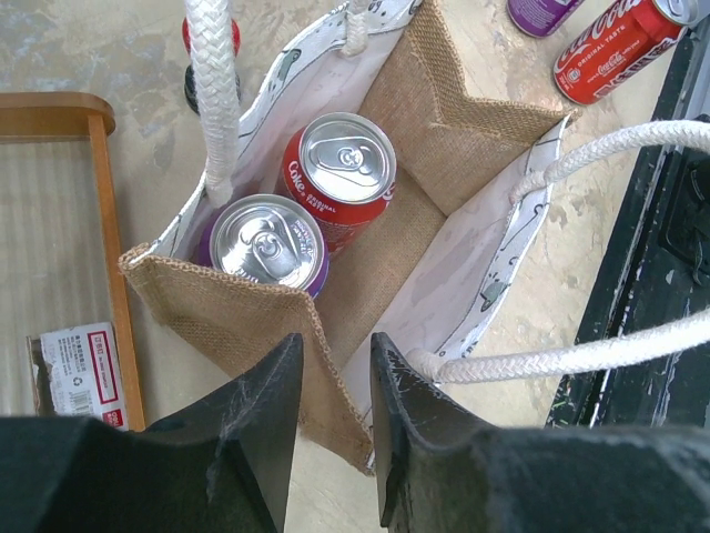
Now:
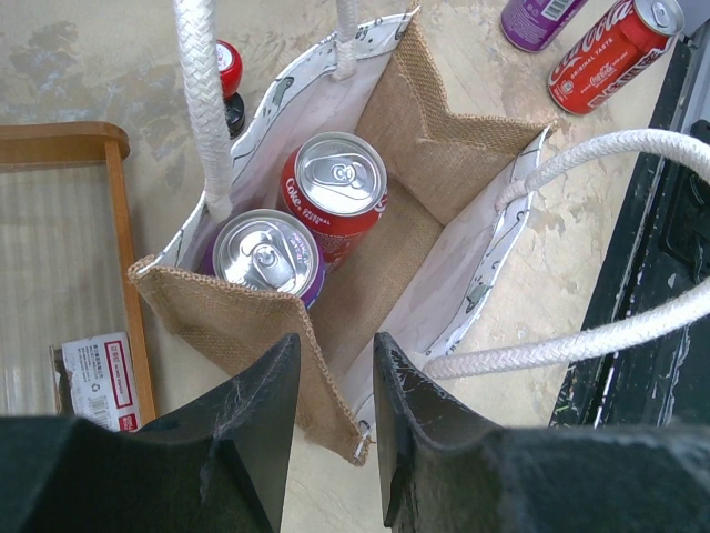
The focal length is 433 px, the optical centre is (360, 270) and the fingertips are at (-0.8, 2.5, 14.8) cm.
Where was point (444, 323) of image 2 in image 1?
[455, 321]
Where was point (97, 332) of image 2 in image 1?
[79, 322]
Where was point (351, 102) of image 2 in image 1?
[356, 81]
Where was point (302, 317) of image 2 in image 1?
[311, 314]
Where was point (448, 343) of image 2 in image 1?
[464, 344]
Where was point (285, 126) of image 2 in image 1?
[288, 104]
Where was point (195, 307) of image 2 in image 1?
[190, 298]
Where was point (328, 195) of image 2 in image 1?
[334, 181]
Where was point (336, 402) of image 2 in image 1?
[347, 406]
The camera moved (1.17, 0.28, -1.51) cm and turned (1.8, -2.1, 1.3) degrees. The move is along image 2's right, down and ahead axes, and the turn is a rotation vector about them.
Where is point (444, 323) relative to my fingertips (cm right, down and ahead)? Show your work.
In image 1: (455, 321)
Lens distortion: small
Without the rotation = (455, 321) rotated by (-1.8, 2.1, -1.3) degrees = (474, 333)
Shift in x = 474 − 444 = 30 px
Pixels from centre = 474 − 360 = 114 px
Depth = (focal length × move right − pixels from centre × move ahead) / shift = (433 × 1.17 − 114 × (-1.51)) / 30 = (506.61 − (-172.14)) / 30 = 678.75 / 30 = 22.6 cm
Right of the camera = (x − centre x) × depth / focal length = (444 − 360) × 22.6 / 433 = 4.4 cm
Down from the camera = (y − centre y) × depth / focal length = (323 − 270) × 22.6 / 433 = 2.8 cm
Offset = (right, down, depth) − fingertips = (4.4, 2.8, 22.6) − (-0.8, 2.5, 14.8) = (5.2, 0.3, 7.8) cm
Is that point where the fingertips would close? no
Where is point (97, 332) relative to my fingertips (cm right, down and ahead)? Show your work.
In image 1: (79, 322)
Lens distortion: small
Without the rotation = (79, 322) rotated by (-1.8, 2.1, -1.3) degrees = (101, 341)
Shift in y = 341 − 332 = 9 px, too small to triangulate
Estimated depth ≈ 29.3 cm
Right of the camera ≈ -18.1 cm
Down from the camera ≈ 4.3 cm
Offset = (right, down, depth) − fingertips = (-18.1, 4.3, 29.3) − (-0.8, 2.5, 14.8) = (-17.3, 1.8, 14.5) cm
Is that point where the fingertips would close? no
